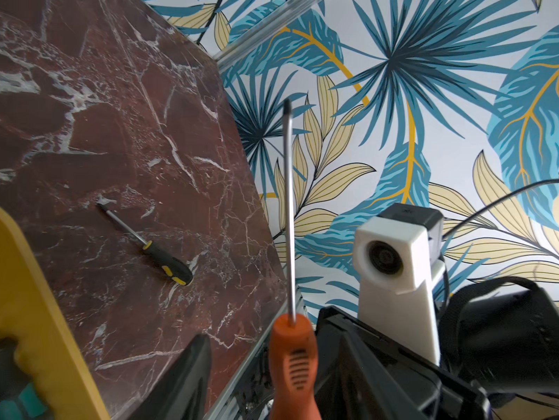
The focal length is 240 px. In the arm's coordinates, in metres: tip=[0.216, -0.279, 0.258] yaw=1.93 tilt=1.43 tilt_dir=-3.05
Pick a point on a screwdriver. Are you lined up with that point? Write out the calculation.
Screwdriver: at (175, 268)
Where the gripper would land if lowered straight down: (4, 396)
Error right in the picture ≈ 0.100 m
Error up in the picture ≈ 0.153 m
Picture right, in the arm's axes = (cos(yaw), sin(yaw)) = (cos(1.93), sin(1.93)) = (-0.352, 0.936)
Picture up, in the arm's axes = (-sin(yaw), cos(yaw)) = (-0.936, -0.352)
Move = error right · picture right + error up · picture up = 0.100 · (-0.352, 0.936) + 0.153 · (-0.936, -0.352) = (-0.178, 0.040) m
Target = tip + move = (0.216, -0.279) + (-0.178, 0.040) = (0.038, -0.239) m
Length of the move = √((-0.178)² + 0.040²) = 0.182 m
Lined up (within 0.02 m)? 0.182 ≥ 0.02, so no
